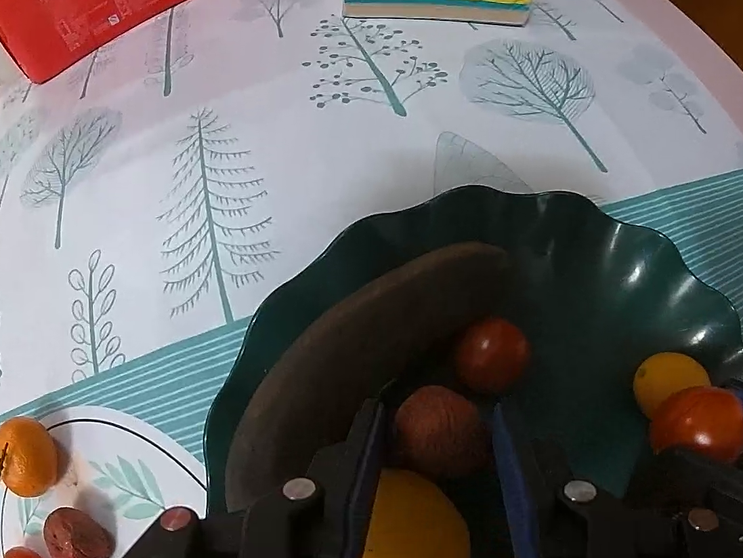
[request] Should I advise someone starting from the small yellow fruit near (670,378) to search to the left in the image for the large orange near (399,552)?
[reply] Yes
[request] If the small yellow fruit near (670,378) is to end up where the long dark brown fruit near (368,322) is now, must it go left or right in the camera view?
[reply] Left
